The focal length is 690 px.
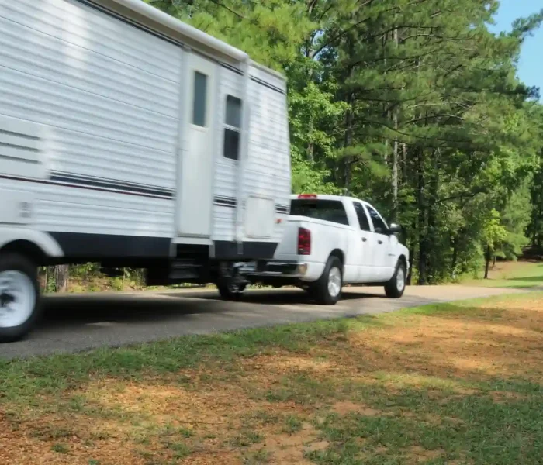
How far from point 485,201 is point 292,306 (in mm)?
28385

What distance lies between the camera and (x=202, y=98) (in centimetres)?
872

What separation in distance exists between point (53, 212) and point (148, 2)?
329 inches

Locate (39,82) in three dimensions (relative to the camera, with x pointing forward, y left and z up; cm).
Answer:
(654, 220, 143)

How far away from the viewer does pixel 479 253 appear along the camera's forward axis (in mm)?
47750

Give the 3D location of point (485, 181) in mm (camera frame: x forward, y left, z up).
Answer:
(36562, -11415, 2704)

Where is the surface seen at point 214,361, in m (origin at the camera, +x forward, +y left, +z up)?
(6.25, 0.52, -1.18)

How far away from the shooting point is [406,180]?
119 feet

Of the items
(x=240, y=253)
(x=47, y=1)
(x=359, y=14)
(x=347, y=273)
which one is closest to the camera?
(x=47, y=1)

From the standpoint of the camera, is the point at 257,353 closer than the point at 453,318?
Yes

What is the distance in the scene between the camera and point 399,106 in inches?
1118

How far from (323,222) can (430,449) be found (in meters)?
7.65

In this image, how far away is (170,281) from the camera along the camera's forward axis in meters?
8.59

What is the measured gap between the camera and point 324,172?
2341 centimetres

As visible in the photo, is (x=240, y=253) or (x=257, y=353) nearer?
(x=257, y=353)

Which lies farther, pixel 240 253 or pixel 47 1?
pixel 240 253

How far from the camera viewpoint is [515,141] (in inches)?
1079

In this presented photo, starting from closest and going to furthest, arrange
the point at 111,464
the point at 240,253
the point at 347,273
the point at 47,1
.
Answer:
1. the point at 111,464
2. the point at 47,1
3. the point at 240,253
4. the point at 347,273

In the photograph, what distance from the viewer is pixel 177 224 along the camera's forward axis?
8289mm

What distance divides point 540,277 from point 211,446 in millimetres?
42890

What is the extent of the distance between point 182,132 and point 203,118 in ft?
1.59

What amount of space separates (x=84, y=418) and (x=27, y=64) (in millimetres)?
3619

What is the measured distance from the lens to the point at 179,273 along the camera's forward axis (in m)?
8.64
